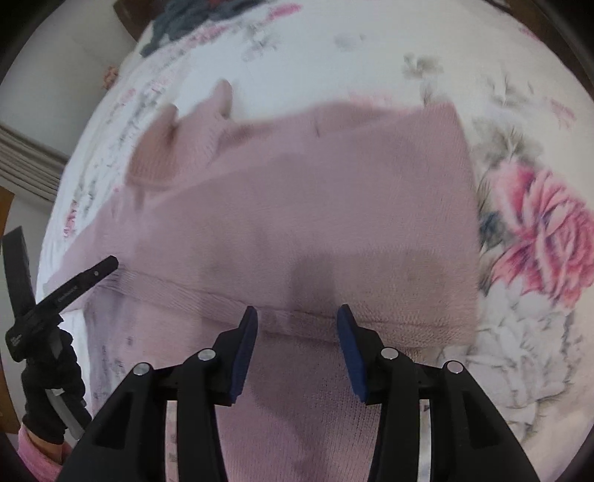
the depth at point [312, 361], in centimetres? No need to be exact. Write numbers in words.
Thirteen centimetres.
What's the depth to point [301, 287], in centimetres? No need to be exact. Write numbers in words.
Fourteen centimetres.
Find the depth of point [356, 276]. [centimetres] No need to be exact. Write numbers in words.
Twelve centimetres.
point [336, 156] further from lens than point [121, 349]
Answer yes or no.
No.
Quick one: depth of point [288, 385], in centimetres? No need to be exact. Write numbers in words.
Thirteen centimetres.
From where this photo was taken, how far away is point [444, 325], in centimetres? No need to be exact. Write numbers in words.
Ten centimetres.
